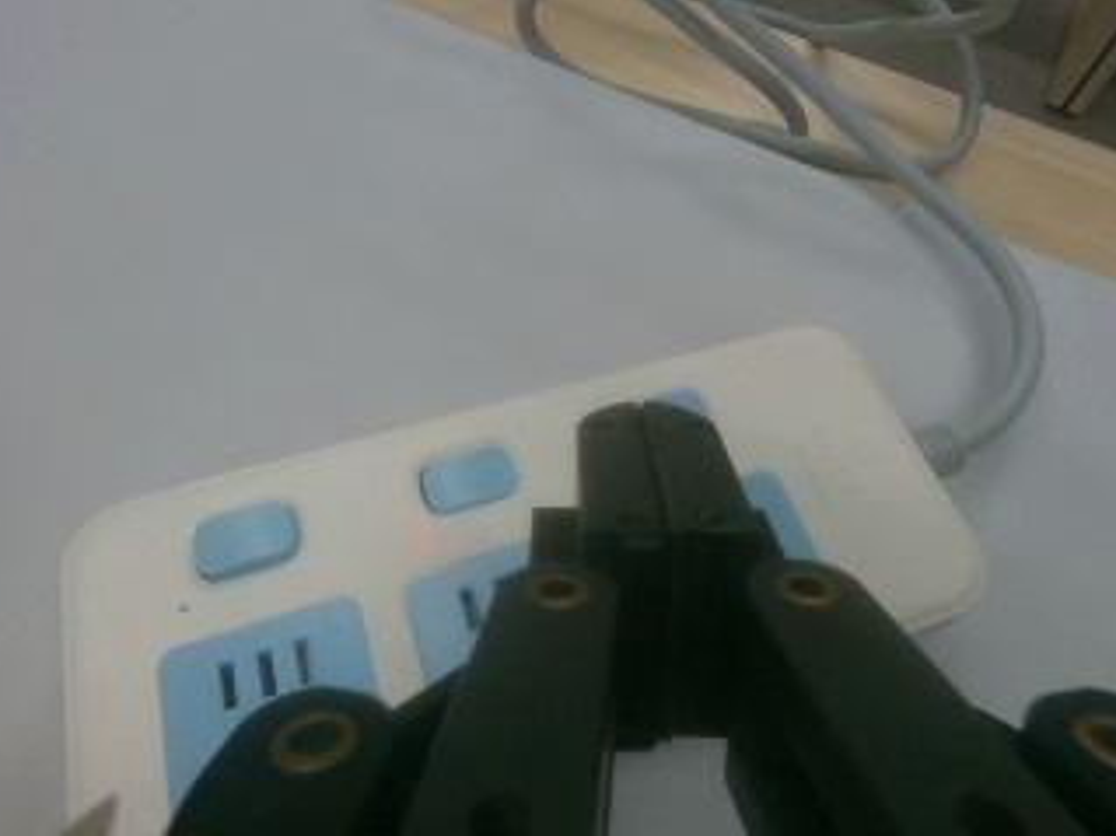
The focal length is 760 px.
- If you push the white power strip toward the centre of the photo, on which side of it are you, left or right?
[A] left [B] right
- A
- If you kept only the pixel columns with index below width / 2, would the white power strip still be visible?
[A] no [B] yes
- B
